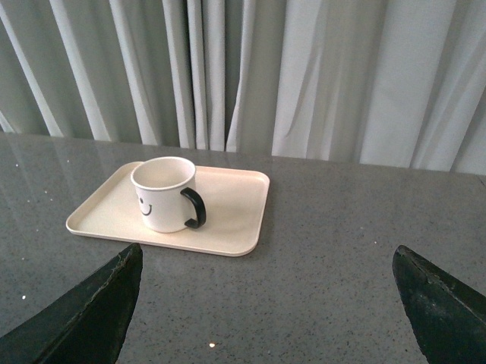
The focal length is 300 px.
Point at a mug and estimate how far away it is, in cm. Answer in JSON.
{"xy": [179, 205], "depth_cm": 43.2}
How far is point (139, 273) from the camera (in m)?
0.096
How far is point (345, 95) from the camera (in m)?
0.587
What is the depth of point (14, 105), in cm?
78.3
